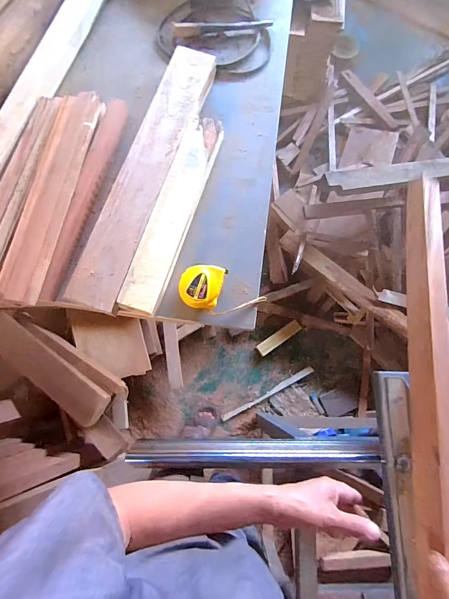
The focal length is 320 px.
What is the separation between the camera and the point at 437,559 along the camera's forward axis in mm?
411

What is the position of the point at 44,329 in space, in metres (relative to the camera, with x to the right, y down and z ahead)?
(-0.635, 0.106, 1.126)

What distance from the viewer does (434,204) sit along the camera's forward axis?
1.924ft

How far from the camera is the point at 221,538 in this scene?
0.43 m

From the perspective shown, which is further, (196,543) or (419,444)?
(419,444)

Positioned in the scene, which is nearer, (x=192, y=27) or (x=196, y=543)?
(x=196, y=543)

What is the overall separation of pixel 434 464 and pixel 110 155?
79.4cm

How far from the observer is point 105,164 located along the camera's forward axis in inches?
26.24

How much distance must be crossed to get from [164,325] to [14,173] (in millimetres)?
769

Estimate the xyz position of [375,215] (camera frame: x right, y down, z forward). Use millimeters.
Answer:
(641, -357, 1347)

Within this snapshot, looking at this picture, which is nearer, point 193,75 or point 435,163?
point 193,75

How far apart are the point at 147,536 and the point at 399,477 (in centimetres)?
49.1

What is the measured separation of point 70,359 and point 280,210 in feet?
3.49

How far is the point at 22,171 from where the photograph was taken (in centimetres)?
63.6

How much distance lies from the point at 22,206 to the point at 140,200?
0.22 meters

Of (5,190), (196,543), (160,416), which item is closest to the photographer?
(196,543)

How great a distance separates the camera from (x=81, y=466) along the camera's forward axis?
1093 mm

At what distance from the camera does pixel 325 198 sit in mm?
1505

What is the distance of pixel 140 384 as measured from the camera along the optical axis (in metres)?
1.34

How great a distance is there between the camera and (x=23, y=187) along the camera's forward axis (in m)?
0.62

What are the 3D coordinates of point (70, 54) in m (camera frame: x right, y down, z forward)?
(-0.360, -0.575, 0.746)

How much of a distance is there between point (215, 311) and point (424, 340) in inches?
13.89

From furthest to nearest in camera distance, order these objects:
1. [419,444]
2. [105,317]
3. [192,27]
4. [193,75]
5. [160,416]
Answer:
[160,416], [105,317], [192,27], [193,75], [419,444]
